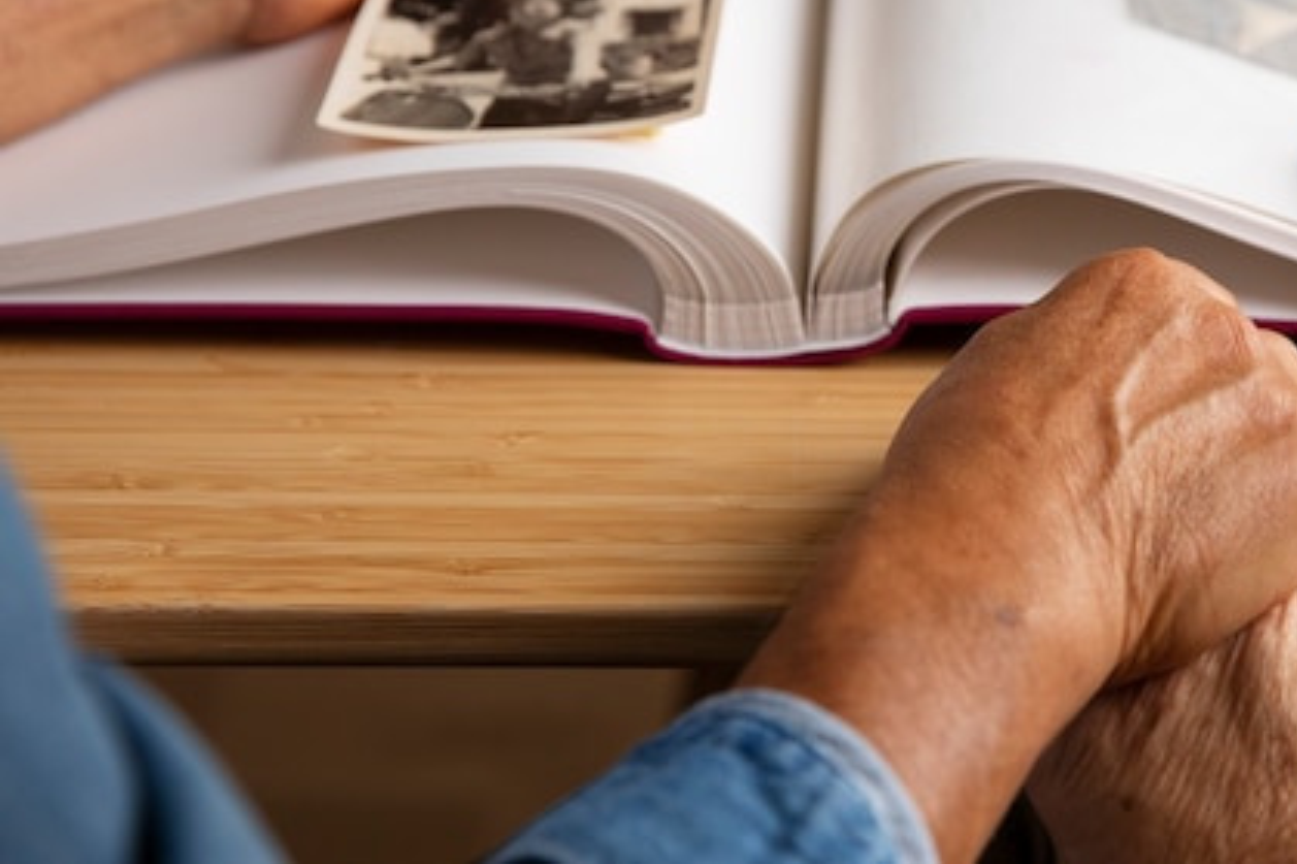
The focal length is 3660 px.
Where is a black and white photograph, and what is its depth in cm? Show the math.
Location: (527, 54)
Edges: (335, 72), (716, 32)
Apparent size = sqrt((716 - 335)**2 + (72 - 32)**2) = 383 px
Actual size ~ 10.0 cm
Distance = focal length * actual size / apparent size = 3660 * 10.0 / 383 = 95.6 cm
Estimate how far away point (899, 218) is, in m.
0.899
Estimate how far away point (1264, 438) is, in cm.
84.7
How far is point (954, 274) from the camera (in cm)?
91.6
